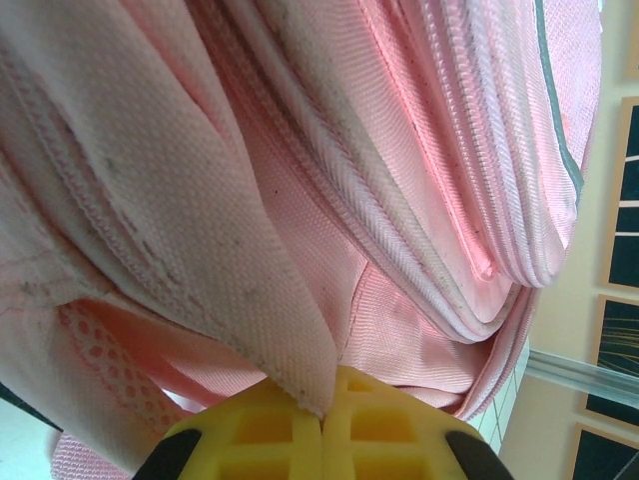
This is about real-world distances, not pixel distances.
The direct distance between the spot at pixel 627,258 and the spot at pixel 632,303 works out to 4in.
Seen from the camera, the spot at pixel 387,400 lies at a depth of 3in.
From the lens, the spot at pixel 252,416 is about 3in away.
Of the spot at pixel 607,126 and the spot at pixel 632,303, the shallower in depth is the spot at pixel 607,126.
